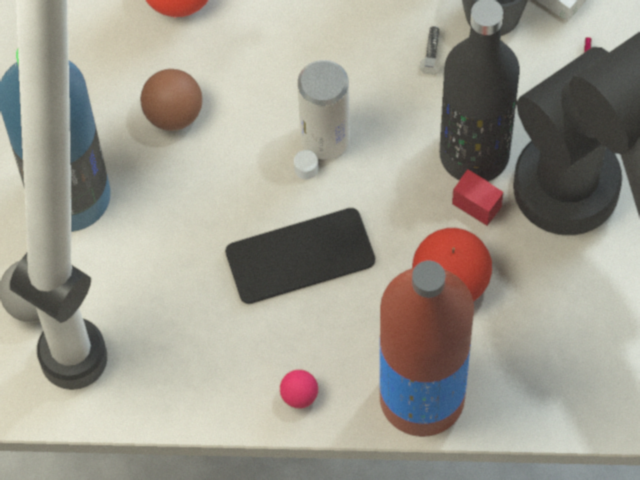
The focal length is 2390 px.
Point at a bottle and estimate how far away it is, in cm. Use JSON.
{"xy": [424, 349], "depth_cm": 220.6}
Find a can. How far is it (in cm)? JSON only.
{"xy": [324, 109], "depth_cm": 244.0}
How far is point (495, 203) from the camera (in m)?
2.487
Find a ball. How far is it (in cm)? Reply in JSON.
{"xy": [171, 99], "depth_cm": 251.4}
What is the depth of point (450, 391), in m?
2.323
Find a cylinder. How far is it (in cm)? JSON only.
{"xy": [306, 164], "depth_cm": 252.6}
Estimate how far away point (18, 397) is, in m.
2.447
